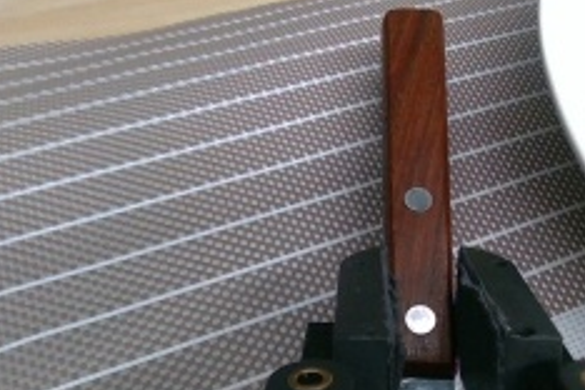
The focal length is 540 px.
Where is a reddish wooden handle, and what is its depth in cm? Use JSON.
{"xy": [413, 31], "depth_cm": 12.0}
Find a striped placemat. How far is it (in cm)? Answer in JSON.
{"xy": [166, 153], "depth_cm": 14.0}
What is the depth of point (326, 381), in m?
0.070
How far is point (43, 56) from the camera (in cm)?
16.7
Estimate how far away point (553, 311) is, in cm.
12.9
